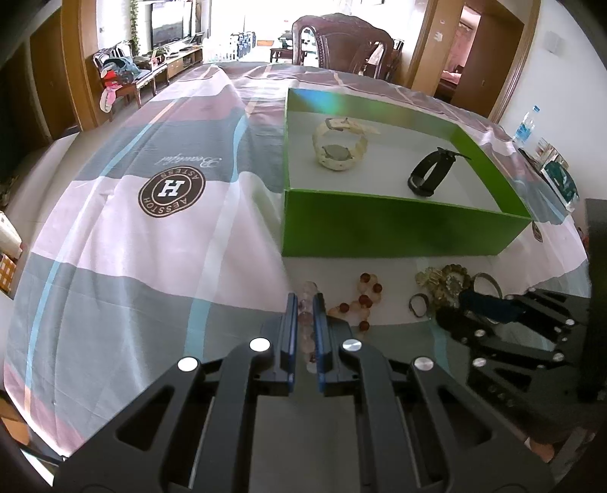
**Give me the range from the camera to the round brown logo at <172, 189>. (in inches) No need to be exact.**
~9 in

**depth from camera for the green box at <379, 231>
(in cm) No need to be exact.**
~17 cm

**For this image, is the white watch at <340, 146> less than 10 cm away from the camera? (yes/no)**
no

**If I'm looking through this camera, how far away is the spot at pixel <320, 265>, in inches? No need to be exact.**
~8 in

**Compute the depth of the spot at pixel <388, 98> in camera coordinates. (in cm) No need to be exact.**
~51 cm

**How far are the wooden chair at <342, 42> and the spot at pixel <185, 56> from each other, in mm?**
~3937 mm

